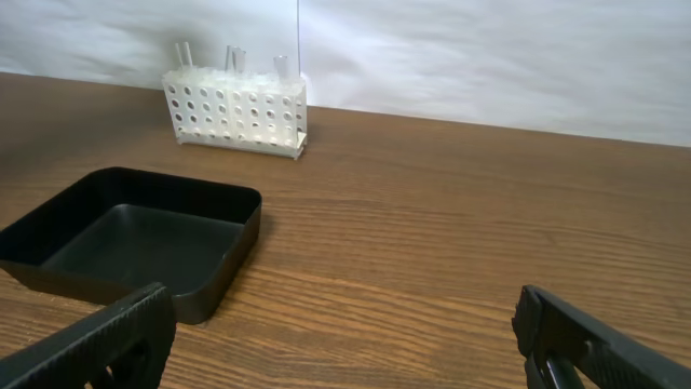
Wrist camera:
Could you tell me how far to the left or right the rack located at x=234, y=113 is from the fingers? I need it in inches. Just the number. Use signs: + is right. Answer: -6.4
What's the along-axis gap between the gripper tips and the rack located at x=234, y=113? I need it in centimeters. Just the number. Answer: 34.9
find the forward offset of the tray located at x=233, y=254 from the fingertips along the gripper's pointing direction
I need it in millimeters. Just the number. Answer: 136
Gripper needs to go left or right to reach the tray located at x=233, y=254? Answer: left
